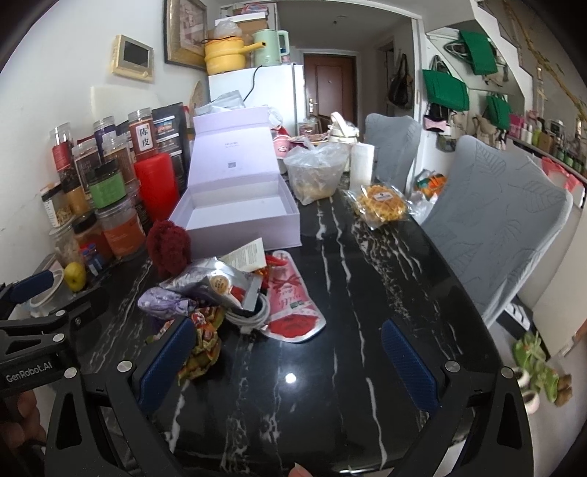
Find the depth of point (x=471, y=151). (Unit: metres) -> 0.456
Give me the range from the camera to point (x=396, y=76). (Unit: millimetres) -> 1621
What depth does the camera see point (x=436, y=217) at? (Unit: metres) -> 0.598
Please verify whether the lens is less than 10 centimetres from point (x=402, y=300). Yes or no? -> no
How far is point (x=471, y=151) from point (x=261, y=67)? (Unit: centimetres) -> 104.4
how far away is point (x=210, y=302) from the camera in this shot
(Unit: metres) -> 0.256
